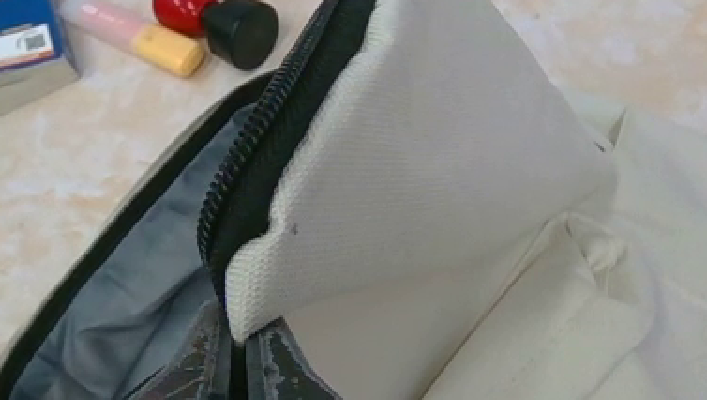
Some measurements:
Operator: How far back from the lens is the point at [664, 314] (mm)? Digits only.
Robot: 354
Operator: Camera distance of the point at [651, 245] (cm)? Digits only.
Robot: 37.1
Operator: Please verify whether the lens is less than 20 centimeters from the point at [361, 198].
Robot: yes
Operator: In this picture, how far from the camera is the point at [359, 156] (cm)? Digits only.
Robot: 14.6
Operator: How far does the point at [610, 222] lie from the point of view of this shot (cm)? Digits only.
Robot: 37.2
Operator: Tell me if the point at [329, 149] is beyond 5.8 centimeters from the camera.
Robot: yes
